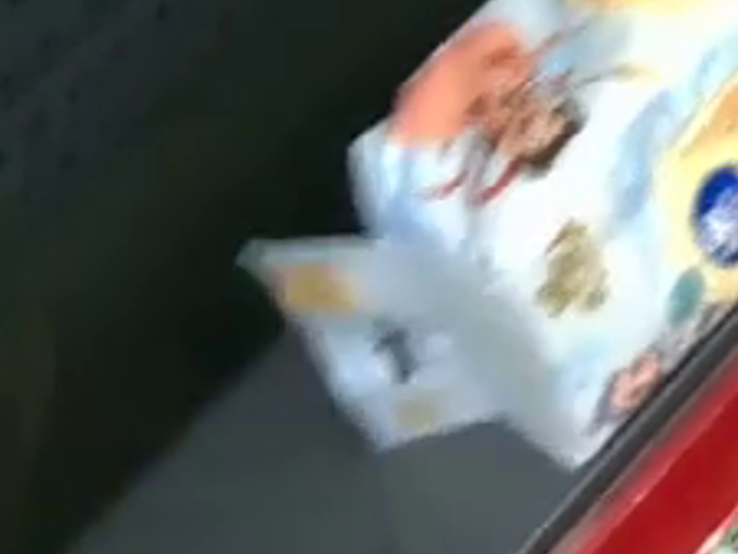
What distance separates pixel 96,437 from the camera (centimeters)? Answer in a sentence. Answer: Relative to the camera, pixel 96,437 sits at a depth of 41.7cm.
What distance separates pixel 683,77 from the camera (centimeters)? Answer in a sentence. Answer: Relative to the camera, pixel 683,77 sits at a depth of 27.5cm.
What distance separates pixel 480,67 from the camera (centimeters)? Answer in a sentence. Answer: Relative to the camera, pixel 480,67 sits at a depth of 28.6cm.
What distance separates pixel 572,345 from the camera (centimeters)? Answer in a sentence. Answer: Relative to the camera, pixel 572,345 sits at a depth of 27.9cm.
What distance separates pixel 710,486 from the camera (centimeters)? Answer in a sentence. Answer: Relative to the camera, pixel 710,486 sits at a depth of 32.3cm.
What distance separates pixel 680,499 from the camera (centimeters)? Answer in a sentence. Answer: Relative to the camera, pixel 680,499 sits at a depth of 32.2cm.
